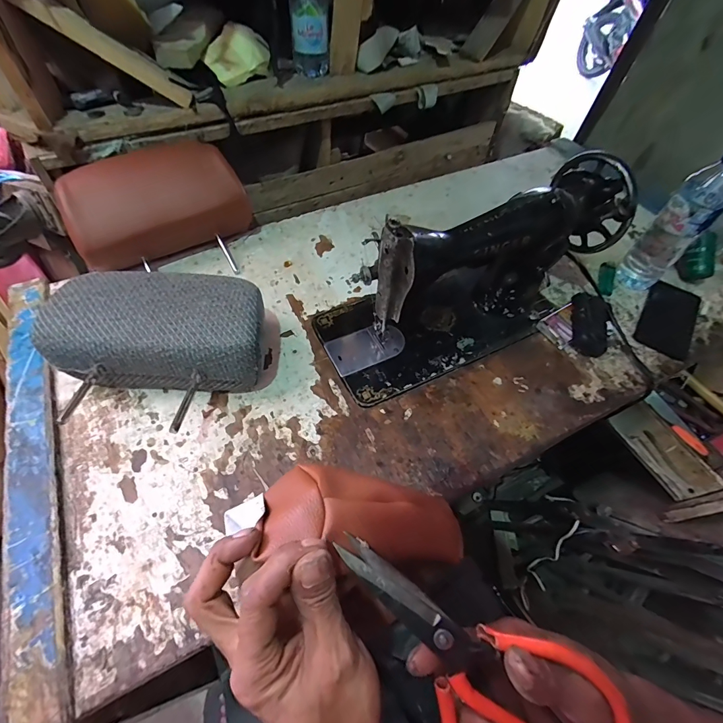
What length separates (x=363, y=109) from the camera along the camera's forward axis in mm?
717

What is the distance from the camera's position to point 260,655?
195 millimetres

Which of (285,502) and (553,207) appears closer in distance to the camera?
(285,502)

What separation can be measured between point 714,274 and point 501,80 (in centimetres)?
58.0

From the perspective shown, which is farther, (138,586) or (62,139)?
(62,139)

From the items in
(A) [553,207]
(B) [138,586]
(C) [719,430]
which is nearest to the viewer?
(B) [138,586]

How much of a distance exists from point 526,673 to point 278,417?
35.5 centimetres

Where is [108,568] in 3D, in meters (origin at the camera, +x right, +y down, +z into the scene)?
(-0.255, 0.210, 0.374)

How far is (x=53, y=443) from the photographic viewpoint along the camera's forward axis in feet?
1.45

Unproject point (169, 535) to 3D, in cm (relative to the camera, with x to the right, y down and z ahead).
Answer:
(-20.4, 18.5, 39.4)

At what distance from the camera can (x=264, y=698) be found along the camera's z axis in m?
0.19

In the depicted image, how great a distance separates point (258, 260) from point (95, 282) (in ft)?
0.83

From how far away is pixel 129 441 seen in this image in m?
0.45

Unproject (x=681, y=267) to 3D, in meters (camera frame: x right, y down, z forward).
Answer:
(0.567, -0.167, 0.657)

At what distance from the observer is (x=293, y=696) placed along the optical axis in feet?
0.63

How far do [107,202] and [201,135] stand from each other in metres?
0.19

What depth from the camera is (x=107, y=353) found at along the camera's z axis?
42.9 centimetres

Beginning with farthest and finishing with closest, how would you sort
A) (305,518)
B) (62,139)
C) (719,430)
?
1. (719,430)
2. (62,139)
3. (305,518)

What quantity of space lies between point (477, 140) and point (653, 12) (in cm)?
36.9

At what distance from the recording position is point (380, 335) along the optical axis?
547 mm

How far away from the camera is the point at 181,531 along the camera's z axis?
1.301 feet

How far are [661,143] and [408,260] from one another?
85.1 centimetres

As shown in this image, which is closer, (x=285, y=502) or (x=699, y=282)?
(x=285, y=502)
